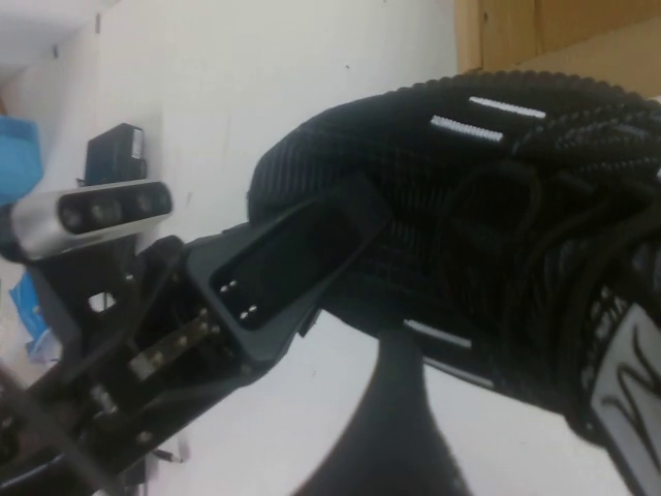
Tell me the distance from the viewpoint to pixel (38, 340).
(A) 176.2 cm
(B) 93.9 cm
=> B
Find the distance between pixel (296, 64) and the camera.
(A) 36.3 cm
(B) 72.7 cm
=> B
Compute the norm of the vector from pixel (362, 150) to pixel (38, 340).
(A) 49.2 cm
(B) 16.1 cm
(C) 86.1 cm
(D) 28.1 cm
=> C
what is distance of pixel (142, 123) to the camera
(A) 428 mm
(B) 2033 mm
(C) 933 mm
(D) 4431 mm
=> C
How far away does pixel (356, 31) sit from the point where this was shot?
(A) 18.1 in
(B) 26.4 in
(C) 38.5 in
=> B
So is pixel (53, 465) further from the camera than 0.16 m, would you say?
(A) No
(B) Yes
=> B
